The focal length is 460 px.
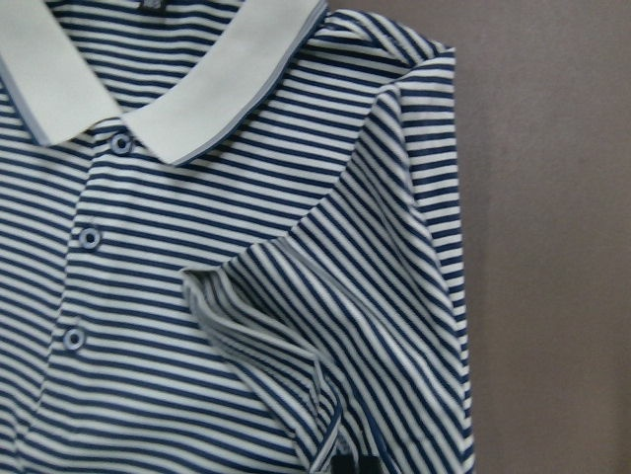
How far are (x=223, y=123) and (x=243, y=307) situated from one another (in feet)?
0.286

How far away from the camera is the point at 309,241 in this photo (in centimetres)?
20.8

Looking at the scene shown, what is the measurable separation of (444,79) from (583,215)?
0.285 feet

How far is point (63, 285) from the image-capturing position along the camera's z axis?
0.717ft

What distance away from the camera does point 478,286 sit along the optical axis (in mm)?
205

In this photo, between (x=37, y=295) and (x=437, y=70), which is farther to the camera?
(x=37, y=295)

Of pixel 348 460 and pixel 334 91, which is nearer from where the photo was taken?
pixel 348 460

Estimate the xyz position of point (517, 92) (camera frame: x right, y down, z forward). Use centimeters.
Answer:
(9.4, -6.7, 21.4)

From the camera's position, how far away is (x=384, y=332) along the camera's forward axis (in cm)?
18.7

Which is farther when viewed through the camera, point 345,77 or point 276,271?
point 345,77

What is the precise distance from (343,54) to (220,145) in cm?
7.3

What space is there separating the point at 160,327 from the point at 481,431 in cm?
15.1

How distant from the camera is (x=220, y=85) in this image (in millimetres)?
222

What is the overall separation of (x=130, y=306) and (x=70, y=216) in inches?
2.16

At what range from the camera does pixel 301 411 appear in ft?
0.646

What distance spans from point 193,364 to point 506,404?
13.9 cm

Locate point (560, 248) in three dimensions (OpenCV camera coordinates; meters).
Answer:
(0.108, 0.006, 0.203)

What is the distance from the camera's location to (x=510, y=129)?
212 millimetres

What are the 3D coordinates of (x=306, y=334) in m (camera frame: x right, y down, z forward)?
(-0.005, 0.042, 0.196)

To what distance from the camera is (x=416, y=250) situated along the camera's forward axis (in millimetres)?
189

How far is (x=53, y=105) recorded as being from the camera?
225mm
